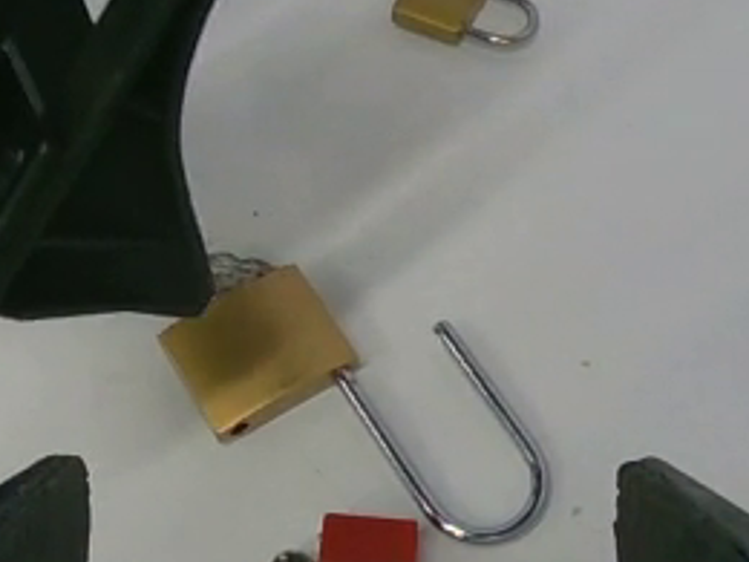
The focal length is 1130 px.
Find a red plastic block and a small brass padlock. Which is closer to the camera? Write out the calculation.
Red plastic block: pixel (367, 551), depth ≈ 35.6 cm
Small brass padlock: pixel (266, 347), depth ≈ 39.4 cm
Compare the depths: 35.6 < 39.4
Closer to the camera: red plastic block
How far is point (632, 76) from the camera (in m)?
0.461
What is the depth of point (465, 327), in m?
0.411
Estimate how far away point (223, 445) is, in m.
0.394
